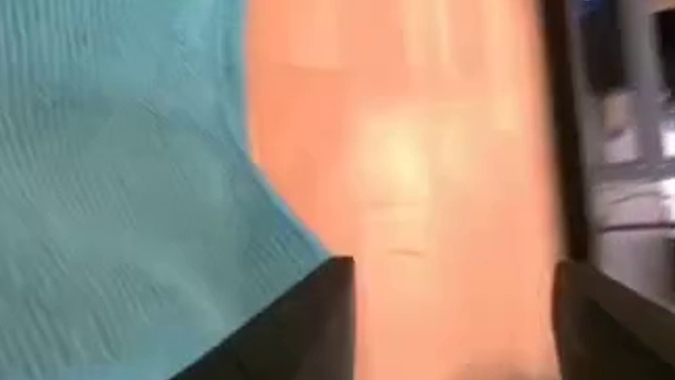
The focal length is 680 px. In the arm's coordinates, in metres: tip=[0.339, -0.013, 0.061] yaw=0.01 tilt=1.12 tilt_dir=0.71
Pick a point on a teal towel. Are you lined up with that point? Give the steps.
Teal towel: at (19, 232)
Where the gripper would land, going straight down: (157, 299)
Error right in the image ≈ -0.033 m
Error up in the image ≈ 0.009 m
Image right, in the arm's axes = (cos(yaw), sin(yaw)) = (cos(0.01), sin(0.01)) = (1.000, 0.010)
Image up, in the arm's axes = (-sin(yaw), cos(yaw)) = (-0.010, 1.000)
Move = error right × image right + error up × image up = -0.033 × (1.000, 0.010) + 0.009 × (-0.010, 1.000) = (-0.033, 0.009) m
New position = tip + move = (0.339, -0.013) + (-0.033, 0.009) = (0.306, -0.004) m
Distance to move = √((-0.033)² + 0.009²) = 0.034 m
Lined up (within 0.02 m)? 0.034 ≥ 0.02, so no
